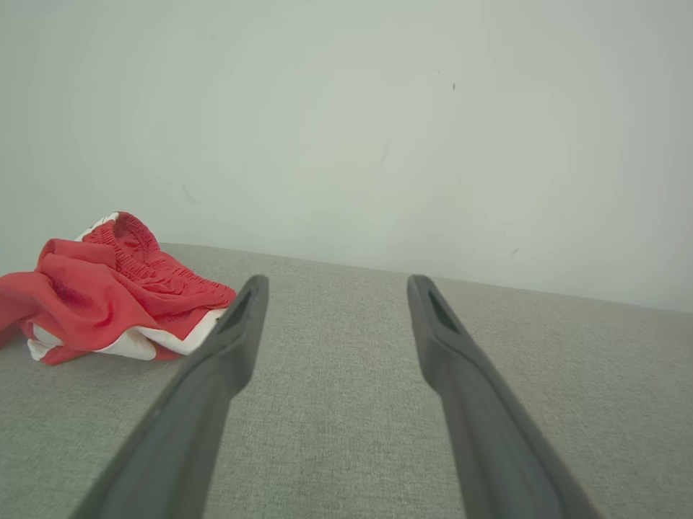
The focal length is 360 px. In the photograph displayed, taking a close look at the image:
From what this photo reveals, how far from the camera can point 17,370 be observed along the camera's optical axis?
23.3 centimetres

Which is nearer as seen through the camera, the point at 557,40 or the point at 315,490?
the point at 315,490

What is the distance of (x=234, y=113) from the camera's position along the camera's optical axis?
0.512 meters

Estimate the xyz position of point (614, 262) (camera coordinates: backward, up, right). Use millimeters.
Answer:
(-623, -4, 466)

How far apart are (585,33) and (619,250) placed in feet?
1.163

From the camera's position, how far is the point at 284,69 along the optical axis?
489 mm

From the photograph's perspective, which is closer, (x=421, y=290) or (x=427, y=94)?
(x=421, y=290)

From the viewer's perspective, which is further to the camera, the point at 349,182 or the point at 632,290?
the point at 632,290

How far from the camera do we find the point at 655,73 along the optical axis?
1.641ft

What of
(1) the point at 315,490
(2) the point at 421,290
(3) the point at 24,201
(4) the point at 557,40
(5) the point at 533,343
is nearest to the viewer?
(2) the point at 421,290

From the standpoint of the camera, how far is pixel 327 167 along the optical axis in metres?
0.547

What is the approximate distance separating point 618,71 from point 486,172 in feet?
0.741

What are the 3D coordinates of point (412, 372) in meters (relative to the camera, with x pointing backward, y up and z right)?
(-0.277, -0.087, 0.050)

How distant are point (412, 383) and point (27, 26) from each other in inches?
26.91

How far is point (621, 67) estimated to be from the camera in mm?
496

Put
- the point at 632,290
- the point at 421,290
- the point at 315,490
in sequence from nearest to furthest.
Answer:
1. the point at 421,290
2. the point at 315,490
3. the point at 632,290

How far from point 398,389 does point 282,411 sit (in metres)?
0.084

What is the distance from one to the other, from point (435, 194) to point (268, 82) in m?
0.303

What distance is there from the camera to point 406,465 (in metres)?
0.211

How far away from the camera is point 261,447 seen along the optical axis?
20.7 centimetres

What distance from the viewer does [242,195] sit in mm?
563

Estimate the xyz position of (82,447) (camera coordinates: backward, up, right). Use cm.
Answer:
(-19.2, -10.7, -14.9)

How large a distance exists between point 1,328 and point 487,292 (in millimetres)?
461
